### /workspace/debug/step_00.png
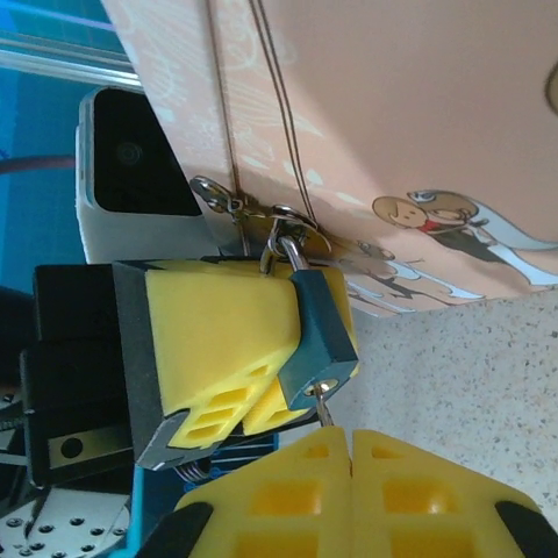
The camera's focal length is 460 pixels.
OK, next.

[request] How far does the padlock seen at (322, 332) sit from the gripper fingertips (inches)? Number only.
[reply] 1.0
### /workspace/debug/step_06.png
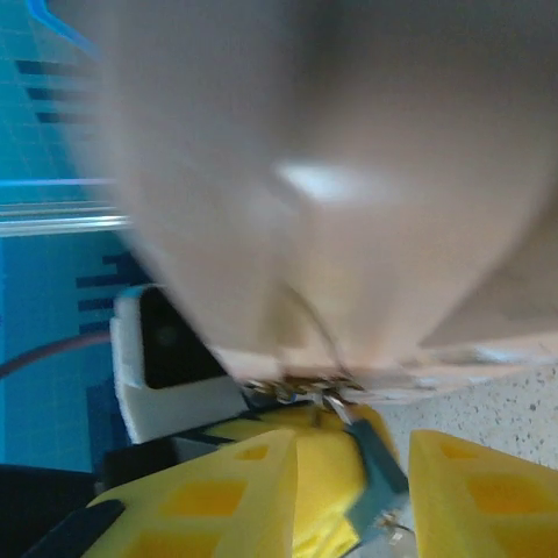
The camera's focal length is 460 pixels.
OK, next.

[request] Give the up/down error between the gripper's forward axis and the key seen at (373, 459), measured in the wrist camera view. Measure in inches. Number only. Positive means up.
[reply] -0.9
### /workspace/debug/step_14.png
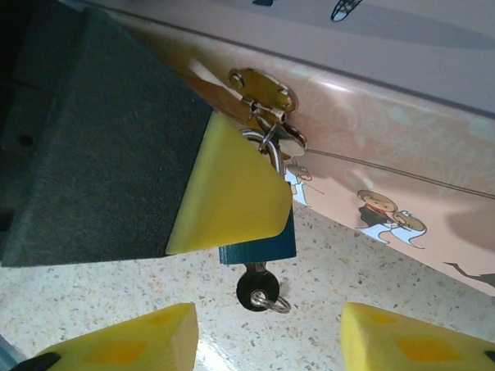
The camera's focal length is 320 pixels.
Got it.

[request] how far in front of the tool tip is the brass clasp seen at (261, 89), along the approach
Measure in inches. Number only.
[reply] 1.0
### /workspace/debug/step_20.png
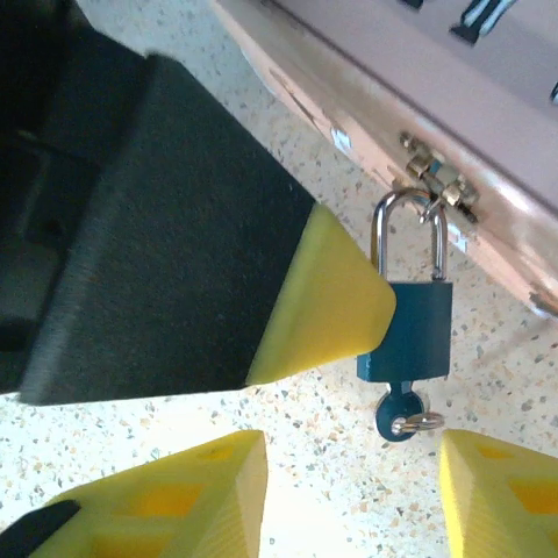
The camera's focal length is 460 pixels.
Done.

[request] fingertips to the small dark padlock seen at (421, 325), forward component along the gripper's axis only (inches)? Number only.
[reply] 1.2
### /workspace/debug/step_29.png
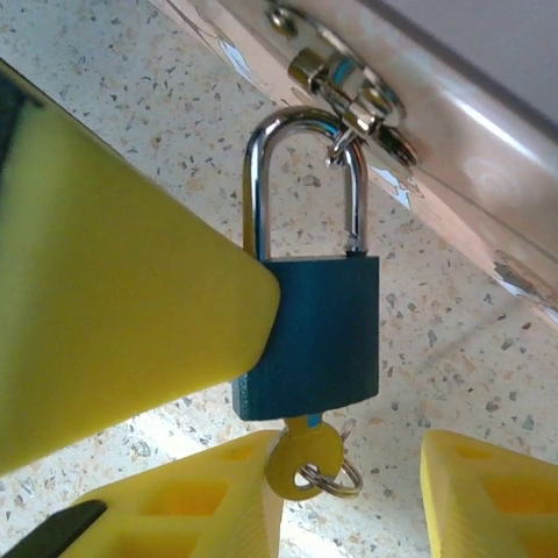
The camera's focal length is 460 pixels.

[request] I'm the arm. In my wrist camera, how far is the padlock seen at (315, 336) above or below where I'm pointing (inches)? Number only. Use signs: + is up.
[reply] +1.3
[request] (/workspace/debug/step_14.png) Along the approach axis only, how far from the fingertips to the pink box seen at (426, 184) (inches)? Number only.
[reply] 0.5
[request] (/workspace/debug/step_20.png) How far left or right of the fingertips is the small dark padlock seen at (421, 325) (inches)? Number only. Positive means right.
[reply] +0.7
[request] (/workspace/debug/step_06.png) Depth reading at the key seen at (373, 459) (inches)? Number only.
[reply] 4.7
